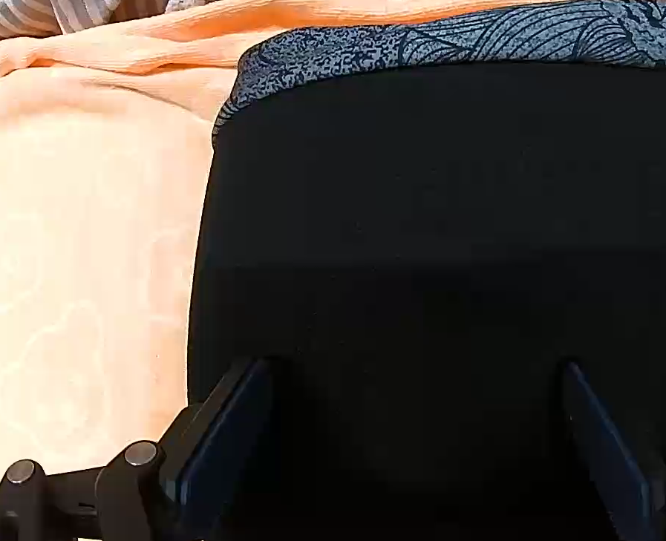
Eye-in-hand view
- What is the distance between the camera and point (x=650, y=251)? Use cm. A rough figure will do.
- Maybe 10 centimeters.
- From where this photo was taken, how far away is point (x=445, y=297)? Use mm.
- Approximately 112 millimeters.
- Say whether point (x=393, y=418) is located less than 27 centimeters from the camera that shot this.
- yes
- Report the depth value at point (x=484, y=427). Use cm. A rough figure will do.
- 10 centimeters from the camera.
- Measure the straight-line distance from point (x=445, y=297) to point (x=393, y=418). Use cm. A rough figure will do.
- roughly 3 centimeters
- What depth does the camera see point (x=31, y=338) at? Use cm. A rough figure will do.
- It's 18 centimeters away.
